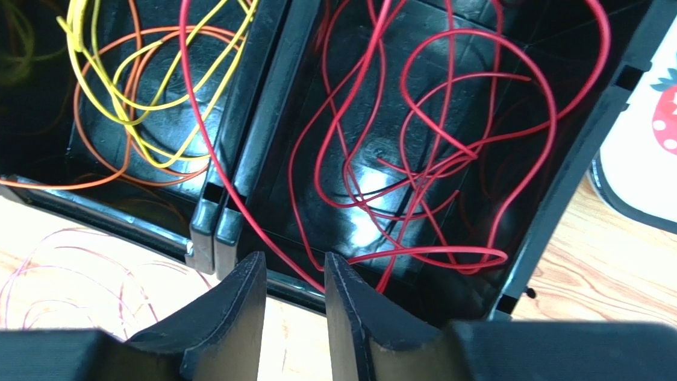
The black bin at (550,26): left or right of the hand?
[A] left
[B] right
B
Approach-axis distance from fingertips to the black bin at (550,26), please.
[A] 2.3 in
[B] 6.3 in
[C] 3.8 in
C
